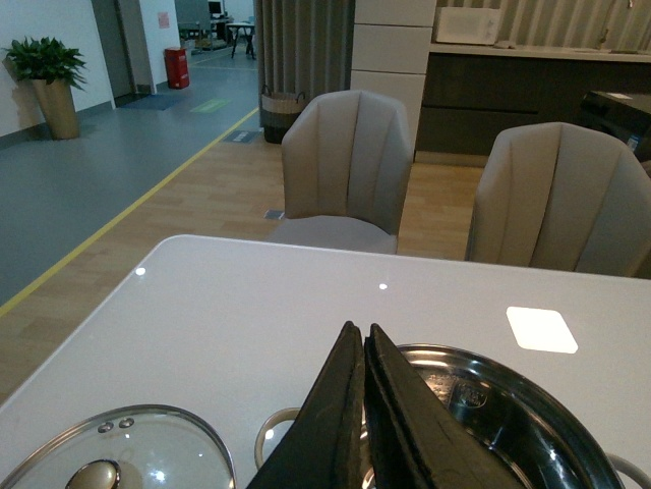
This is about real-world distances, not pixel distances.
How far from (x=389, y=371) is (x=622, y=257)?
1.270 meters

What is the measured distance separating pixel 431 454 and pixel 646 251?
1.270 meters

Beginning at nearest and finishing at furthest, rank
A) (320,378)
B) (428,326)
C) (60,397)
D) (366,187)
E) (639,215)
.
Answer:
1. (320,378)
2. (60,397)
3. (428,326)
4. (639,215)
5. (366,187)

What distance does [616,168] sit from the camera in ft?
3.547

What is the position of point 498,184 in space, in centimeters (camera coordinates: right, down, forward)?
(47.5, -18.1, 110.8)

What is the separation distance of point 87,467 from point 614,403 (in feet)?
1.972

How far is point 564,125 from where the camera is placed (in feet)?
3.739

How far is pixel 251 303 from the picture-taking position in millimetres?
675

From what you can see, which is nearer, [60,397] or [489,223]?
[60,397]

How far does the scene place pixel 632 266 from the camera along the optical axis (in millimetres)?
1075

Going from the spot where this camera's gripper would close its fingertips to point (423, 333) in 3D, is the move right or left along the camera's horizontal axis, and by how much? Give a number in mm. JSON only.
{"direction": "right", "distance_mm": 142}

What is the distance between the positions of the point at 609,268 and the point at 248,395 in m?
1.077

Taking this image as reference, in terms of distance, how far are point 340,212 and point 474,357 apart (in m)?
1.303

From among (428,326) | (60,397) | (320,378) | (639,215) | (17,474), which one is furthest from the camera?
(639,215)

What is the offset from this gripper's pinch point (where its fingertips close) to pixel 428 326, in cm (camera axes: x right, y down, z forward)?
(15.3, 9.6, 53.4)

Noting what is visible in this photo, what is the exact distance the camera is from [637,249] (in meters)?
1.046

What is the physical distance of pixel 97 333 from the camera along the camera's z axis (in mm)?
603

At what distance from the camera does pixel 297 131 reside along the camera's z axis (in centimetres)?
144.9

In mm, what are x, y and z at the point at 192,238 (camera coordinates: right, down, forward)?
(-279, -26, 854)

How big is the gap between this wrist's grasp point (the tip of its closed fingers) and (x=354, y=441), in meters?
0.037

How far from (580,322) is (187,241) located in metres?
0.735

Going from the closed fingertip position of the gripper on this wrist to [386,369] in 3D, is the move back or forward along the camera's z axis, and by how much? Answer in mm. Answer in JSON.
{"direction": "back", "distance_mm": 21}

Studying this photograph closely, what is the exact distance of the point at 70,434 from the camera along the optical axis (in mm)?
449

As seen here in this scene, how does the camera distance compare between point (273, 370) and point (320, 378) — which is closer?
point (320, 378)

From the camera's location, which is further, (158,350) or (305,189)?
(305,189)

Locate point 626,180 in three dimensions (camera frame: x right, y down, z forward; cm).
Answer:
(79.1, -18.4, 105.8)

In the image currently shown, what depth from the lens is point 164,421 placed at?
0.466 m
